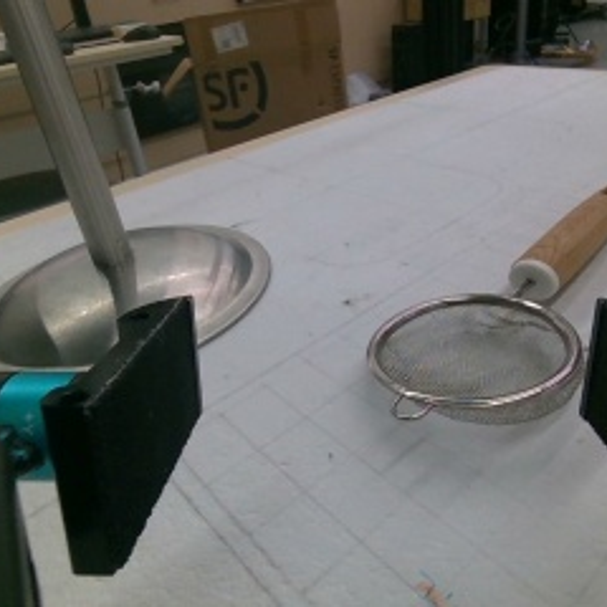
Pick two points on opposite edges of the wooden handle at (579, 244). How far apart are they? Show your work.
Physical span: about 2.1 cm
Opposite edges: (558, 223), (592, 257)
Apparent span = sqrt((592 - 558)^2 + (257 - 223)^2) = 48 px
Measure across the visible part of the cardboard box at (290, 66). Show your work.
Physical span: about 50.3 cm
Opposite edges: (197, 85), (341, 56)
Apparent span = sqrt((341 - 197)^2 + (85 - 56)^2) = 147 px
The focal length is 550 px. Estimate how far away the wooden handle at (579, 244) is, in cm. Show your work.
Depth = focal length * physical span / apparent span = 550 * 2.1 / 48 = 24.1 cm
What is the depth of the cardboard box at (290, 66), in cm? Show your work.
Depth = focal length * physical span / apparent span = 550 * 50.3 / 147 = 188.2 cm
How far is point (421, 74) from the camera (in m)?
3.051
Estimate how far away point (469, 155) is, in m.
0.404
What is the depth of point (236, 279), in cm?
27.1
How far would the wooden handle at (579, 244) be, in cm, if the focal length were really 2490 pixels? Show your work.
Depth = focal length * physical span / apparent span = 2490 * 2.1 / 48 = 108.9 cm
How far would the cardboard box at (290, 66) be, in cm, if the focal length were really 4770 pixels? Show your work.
Depth = focal length * physical span / apparent span = 4770 * 50.3 / 147 = 1632.2 cm
